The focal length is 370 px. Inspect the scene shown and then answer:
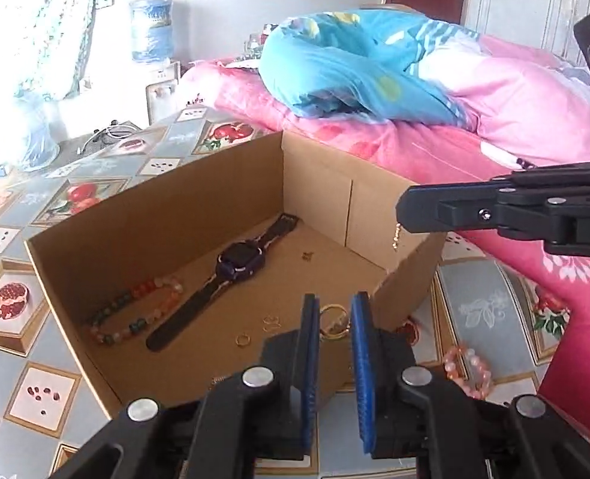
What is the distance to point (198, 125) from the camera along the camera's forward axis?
625 millimetres

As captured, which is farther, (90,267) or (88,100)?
(88,100)

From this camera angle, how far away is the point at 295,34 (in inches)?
22.87

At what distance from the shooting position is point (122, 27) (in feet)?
4.926

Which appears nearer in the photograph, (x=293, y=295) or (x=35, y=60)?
(x=293, y=295)

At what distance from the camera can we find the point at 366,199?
32.7 centimetres

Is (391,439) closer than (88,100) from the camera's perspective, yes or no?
Yes

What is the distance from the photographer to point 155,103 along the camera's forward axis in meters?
1.726

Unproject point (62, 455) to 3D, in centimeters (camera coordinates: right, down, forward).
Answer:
(-16.8, 15.3, 18.9)

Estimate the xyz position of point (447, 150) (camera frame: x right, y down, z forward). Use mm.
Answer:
(231, -135, 514)

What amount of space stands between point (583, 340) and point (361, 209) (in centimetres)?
26.6

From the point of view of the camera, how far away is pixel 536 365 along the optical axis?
0.252 metres

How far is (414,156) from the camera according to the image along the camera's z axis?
1.552 ft

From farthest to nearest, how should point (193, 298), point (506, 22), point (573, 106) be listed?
1. point (506, 22)
2. point (573, 106)
3. point (193, 298)

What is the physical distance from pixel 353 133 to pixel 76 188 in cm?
42.2

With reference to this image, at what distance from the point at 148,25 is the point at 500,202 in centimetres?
184.0

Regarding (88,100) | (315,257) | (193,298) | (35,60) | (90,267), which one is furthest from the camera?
(88,100)

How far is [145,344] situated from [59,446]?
115 mm

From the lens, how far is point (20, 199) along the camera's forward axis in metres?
0.439

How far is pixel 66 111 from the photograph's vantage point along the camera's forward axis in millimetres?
1564

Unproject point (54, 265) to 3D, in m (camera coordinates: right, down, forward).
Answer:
(-0.189, 0.023, 0.243)

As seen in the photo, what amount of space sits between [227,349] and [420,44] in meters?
0.671

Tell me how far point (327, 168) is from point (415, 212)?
20.8 centimetres
